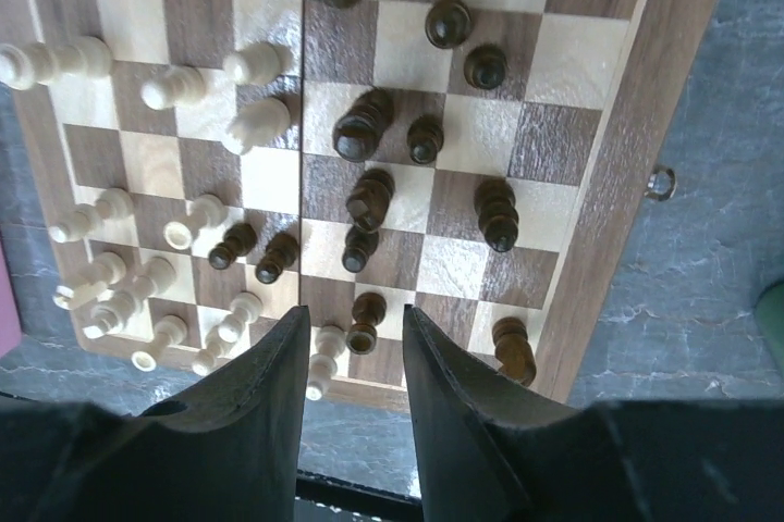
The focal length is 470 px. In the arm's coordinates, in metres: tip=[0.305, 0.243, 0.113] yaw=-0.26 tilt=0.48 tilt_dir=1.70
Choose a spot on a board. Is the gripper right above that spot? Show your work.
Board: pixel (561, 133)
Spot straight below the gripper: (387, 232)
Gap right in the image ≈ 0.068 m
Gap up in the image ≈ 0.046 m
Image right, in the arm's axes = (cos(yaw), sin(yaw)) = (cos(-0.26), sin(-0.26)) = (0.966, -0.257)
Image up, in the arm's axes = (-sin(yaw), cos(yaw)) = (0.257, 0.966)
Move = gap right × image right + gap up × image up = 0.068 × (0.966, -0.257) + 0.046 × (0.257, 0.966) = (0.078, 0.027) m
Goal = tip + move = (0.305, 0.243) + (0.078, 0.027) = (0.383, 0.270) m
Distance to move = √(0.078² + 0.027²) = 0.083 m
Lined up (within 0.02 m)? 0.083 ≥ 0.02, so no
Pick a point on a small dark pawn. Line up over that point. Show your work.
Small dark pawn: pixel (240, 238)
Spot straight below the gripper: (387, 232)
Gap right in the image ≈ -0.069 m
Gap up in the image ≈ -0.005 m
Image right, in the arm's axes = (cos(yaw), sin(yaw)) = (cos(-0.26), sin(-0.26)) = (0.966, -0.257)
Image up, in the arm's axes = (-sin(yaw), cos(yaw)) = (0.257, 0.966)
Move = gap right × image right + gap up × image up = -0.069 × (0.966, -0.257) + (-0.005) × (0.257, 0.966) = (-0.068, 0.013) m
Goal = tip + move = (0.305, 0.243) + (-0.068, 0.013) = (0.237, 0.256) m
Distance to move = √((-0.068)² + 0.013²) = 0.069 m
Lined up to begin with (within 0.02 m)? 0.069 ≥ 0.02, so no
